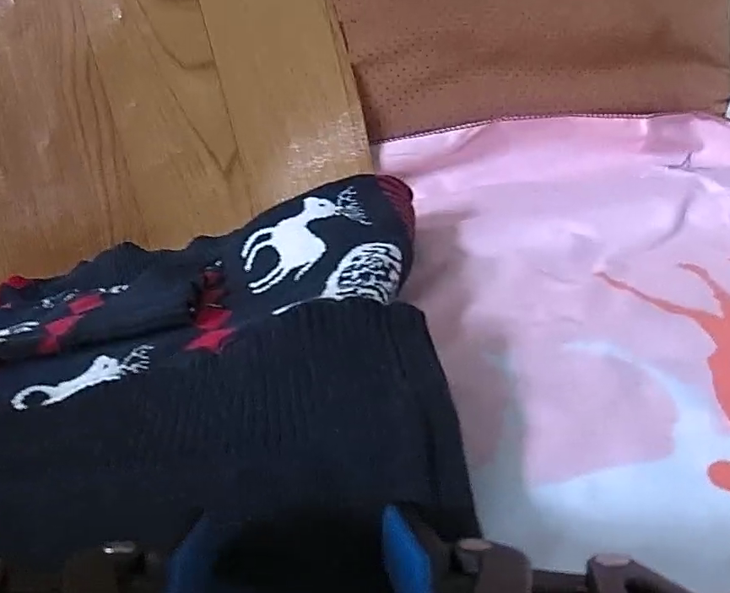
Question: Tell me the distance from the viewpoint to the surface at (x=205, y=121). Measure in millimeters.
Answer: ~450mm.

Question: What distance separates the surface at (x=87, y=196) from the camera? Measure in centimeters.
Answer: ~45.8cm.

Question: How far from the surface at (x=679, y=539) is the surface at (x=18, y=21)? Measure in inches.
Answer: ~20.6in.

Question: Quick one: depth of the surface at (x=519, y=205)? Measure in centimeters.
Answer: ~43.4cm.

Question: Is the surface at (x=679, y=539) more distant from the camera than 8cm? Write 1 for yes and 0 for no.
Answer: 1

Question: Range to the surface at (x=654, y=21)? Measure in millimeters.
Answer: ~454mm.

